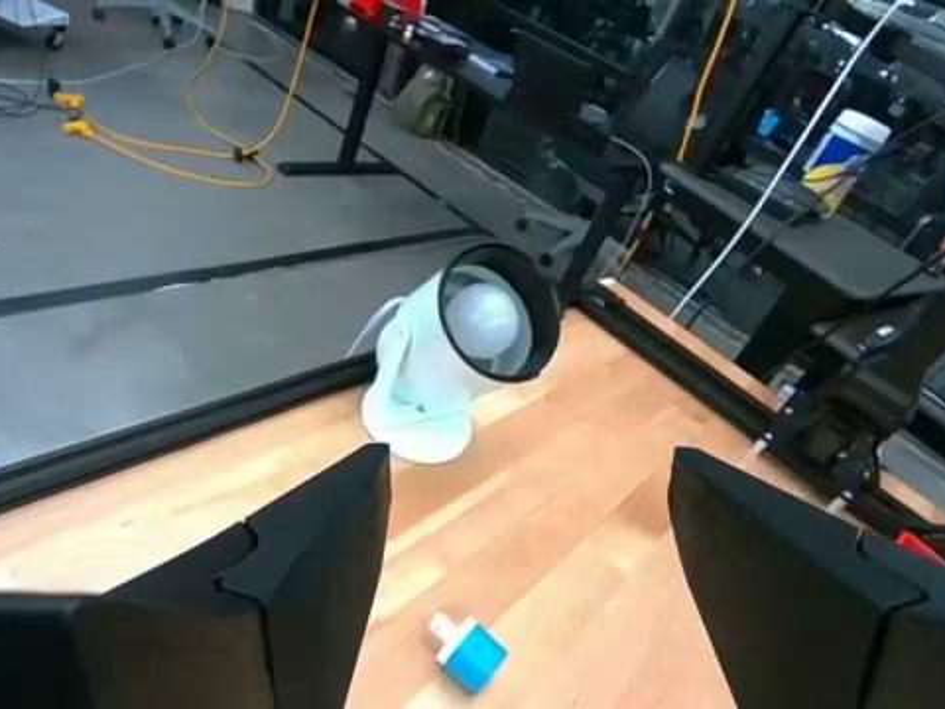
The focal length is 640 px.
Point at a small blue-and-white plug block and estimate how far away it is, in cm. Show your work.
Position in the image: (473, 652)
Opposite edges: (434, 618), (491, 675)
Apparent span = sqrt((491 - 434)^2 + (675 - 618)^2) = 81 px
Actual span: about 5.2 cm
Depth = focal length * actual span / apparent span = 640 * 5.2 / 81 = 41.1 cm
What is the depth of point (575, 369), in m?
0.795
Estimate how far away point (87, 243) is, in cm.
203.7
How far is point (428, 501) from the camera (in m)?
0.524
